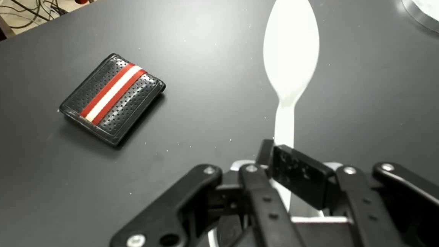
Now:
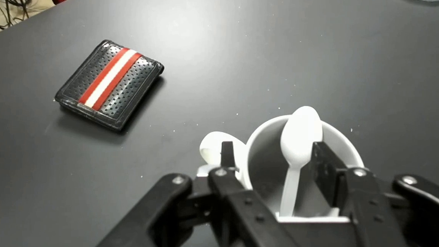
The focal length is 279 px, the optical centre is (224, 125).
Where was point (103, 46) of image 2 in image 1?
[110, 60]
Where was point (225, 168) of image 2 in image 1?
on the gripper
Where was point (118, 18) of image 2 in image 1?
[129, 29]
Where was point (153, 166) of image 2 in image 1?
[143, 185]
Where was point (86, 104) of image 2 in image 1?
[86, 118]
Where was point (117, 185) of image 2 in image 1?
[106, 199]
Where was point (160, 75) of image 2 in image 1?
[162, 93]
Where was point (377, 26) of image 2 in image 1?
[389, 59]
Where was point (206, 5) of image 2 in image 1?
[217, 22]
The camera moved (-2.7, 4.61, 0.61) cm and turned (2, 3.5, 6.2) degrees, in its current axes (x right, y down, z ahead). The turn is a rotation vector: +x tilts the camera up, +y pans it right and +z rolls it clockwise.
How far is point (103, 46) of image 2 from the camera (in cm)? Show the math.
Same point in image 1: (110, 60)
Lens distortion: small
Without the rotation = (110, 60) rotated by (-2, -3.5, -6.2) degrees = (84, 82)
Parallax in y = 82 − 46 = 36 px
Pixels from centre = 82 − 125 = -43 px
Depth = (focal length × move down − pixels from centre × move ahead) ÷ parallax = (279 × 4.61 − (-43) × 0.61) ÷ 36 = (1286.19 − (-26.23)) ÷ 36 = 1312.42 ÷ 36 = 36.5 cm
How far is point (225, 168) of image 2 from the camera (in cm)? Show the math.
Same point in image 1: it moves with the camera, so can't triangulate
Estimated depth ≈ 12.9 cm
